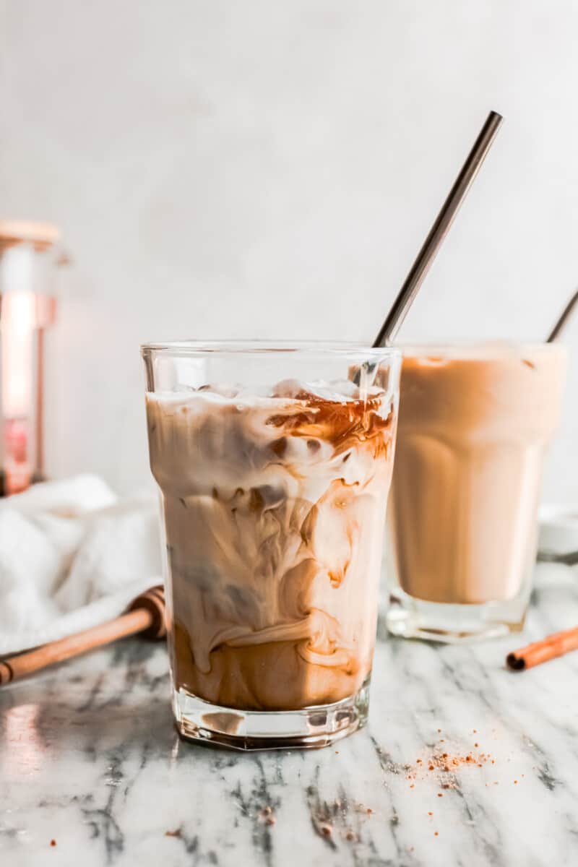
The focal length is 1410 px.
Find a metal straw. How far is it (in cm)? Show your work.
Location: (439, 230)
Edge pixels: (381, 345), (496, 113)
Apparent size = √((496 − 381)² + (345 − 113)²) = 259 px
Physical size ≈ 9.0 cm
Depth = focal length × physical size ÷ apparent size = 1410 × 9.0 ÷ 259 = 49.0 cm
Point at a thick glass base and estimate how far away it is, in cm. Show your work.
Location: (269, 722)
Edge pixels: (176, 722), (365, 722)
Apparent size = 365 − 176 = 189 px
Physical size ≈ 6.4 cm
Depth = focal length × physical size ÷ apparent size = 1410 × 6.4 ÷ 189 = 47.7 cm
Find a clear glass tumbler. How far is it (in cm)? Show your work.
Location: (273, 532)
Edge pixels: (269, 747), (277, 345)
Apparent size = √((277 − 269)² + (747 − 345)²) = 402 px
Physical size ≈ 13.4 cm
Depth = focal length × physical size ÷ apparent size = 1410 × 13.4 ÷ 402 = 47.0 cm
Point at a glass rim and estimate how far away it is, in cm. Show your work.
Location: (270, 350)
Edge pixels: (140, 347), (400, 350)
Apparent size = √((400 − 140)² + (350 − 347)²) = 260 px
Physical size ≈ 8.8 cm
Depth = focal length × physical size ÷ apparent size = 1410 × 8.8 ÷ 260 = 47.7 cm
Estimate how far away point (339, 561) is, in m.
0.475
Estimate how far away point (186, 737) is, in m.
0.482
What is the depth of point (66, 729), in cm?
49.3
